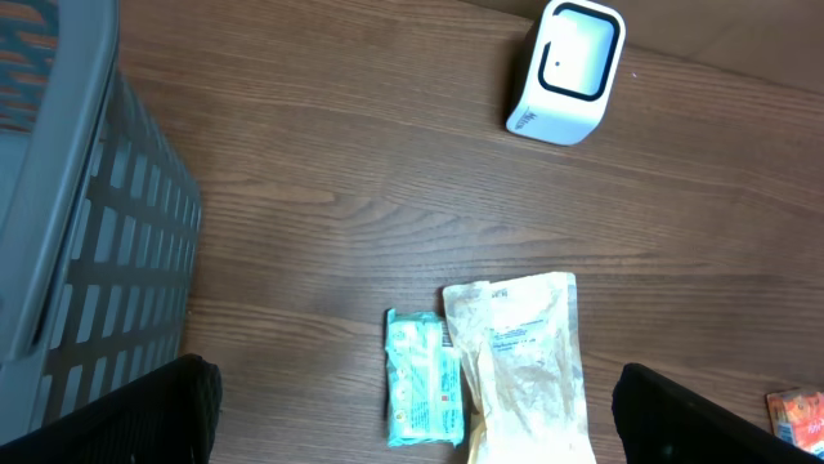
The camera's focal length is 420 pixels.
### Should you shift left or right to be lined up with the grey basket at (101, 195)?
left

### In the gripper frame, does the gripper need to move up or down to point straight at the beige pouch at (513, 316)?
down

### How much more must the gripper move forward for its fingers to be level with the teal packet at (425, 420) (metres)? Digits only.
0.198

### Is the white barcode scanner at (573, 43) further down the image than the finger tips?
no

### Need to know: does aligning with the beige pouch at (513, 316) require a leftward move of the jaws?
no

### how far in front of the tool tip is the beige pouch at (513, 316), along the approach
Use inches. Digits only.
10.7

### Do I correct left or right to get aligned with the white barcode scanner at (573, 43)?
right

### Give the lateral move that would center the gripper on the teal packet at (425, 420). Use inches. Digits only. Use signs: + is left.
-0.4

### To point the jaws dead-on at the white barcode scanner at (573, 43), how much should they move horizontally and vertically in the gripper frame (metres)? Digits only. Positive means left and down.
(-0.159, -0.060)

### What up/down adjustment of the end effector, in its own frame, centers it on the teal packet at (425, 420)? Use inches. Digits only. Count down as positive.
9.9

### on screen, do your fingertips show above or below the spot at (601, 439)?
above

